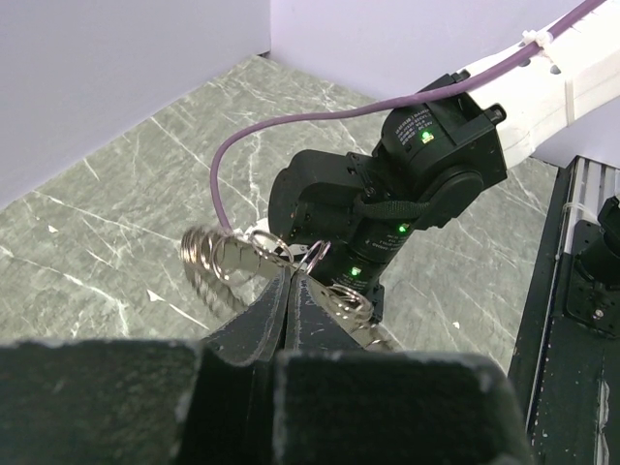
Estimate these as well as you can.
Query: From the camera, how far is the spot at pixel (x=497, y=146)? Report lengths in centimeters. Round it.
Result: Estimated at 25 cm.
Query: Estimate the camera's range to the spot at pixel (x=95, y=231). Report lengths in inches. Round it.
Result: The camera is 21 in from the spot at pixel (x=95, y=231).
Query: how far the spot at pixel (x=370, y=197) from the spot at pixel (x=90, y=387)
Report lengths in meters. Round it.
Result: It comes to 0.25 m.
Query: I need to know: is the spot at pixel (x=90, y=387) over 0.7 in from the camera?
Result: Yes
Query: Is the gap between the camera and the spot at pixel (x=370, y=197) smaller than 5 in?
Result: No
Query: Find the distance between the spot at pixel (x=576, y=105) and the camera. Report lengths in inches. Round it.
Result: Close to 10 in.
